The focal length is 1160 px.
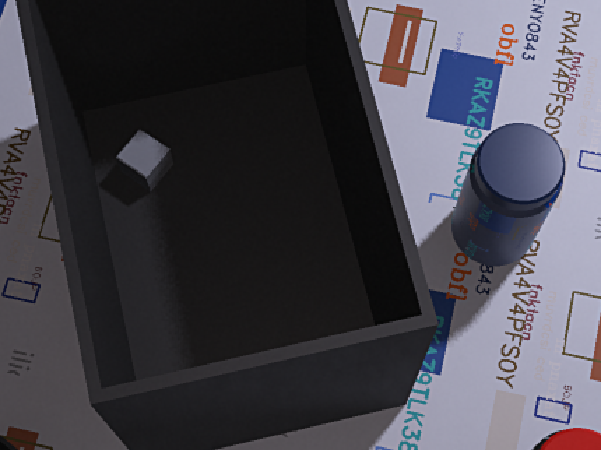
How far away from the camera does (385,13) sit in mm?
976

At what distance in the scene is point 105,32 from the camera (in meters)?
0.842

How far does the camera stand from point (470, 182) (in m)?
0.804

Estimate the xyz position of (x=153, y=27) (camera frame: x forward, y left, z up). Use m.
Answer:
(0.850, 0.107, 0.143)

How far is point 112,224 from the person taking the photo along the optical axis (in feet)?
2.974

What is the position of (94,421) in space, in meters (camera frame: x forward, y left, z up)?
(0.854, 0.153, -0.146)

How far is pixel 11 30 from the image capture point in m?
0.971

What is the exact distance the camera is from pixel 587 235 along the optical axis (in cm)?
90.5

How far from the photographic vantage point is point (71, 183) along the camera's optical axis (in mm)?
734

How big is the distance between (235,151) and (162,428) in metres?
0.272

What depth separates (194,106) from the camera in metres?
0.942

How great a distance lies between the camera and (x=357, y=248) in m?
0.882

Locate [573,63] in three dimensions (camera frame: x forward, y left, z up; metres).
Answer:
(0.959, -0.225, 0.133)
